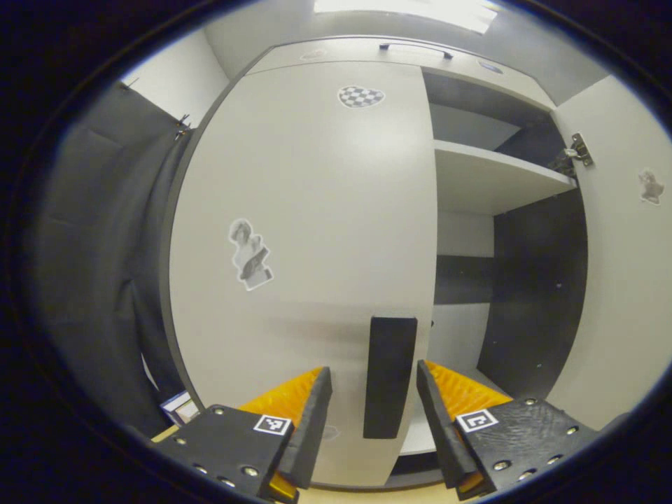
**Question:** What's the depth to the cabinet at (304,206)?
1) 8.1cm 2) 17.5cm
**Answer:** 2

**Question:** how far away is pixel (473,302) from the camera in this shot
1) 43.5cm 2) 30.9cm 3) 61.3cm 4) 86.4cm
**Answer:** 1

**Question:** depth of the shelves at (488,178)
1) 21.8cm 2) 10.6cm
**Answer:** 1

